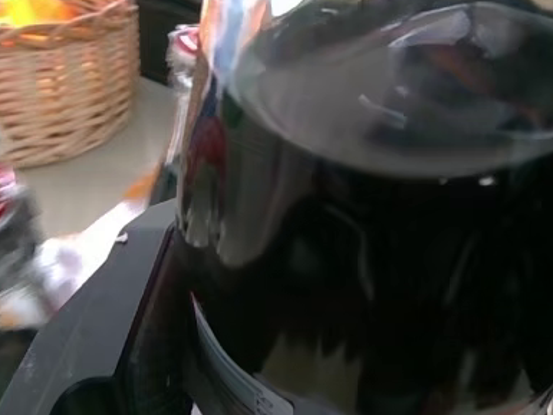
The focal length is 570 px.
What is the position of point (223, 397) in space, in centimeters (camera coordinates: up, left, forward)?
(-2.3, 0.6, 7.1)

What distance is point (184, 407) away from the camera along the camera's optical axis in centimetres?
8.0

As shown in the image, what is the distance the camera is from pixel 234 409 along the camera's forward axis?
7.0 cm

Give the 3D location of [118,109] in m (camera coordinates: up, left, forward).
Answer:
(0.077, 0.123, 0.448)

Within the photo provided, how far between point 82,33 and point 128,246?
34.9 cm

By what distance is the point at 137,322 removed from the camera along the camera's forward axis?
0.066m

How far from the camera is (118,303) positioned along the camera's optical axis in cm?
6.8

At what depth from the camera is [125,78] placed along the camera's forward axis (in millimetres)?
447

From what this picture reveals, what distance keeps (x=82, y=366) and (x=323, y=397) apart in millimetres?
25

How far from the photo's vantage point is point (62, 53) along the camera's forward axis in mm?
380

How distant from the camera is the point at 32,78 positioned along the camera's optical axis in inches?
14.76

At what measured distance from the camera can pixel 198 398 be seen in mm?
76

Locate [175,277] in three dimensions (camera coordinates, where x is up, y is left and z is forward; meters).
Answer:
(-0.009, 0.013, 0.074)

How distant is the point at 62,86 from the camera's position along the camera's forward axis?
39.2cm
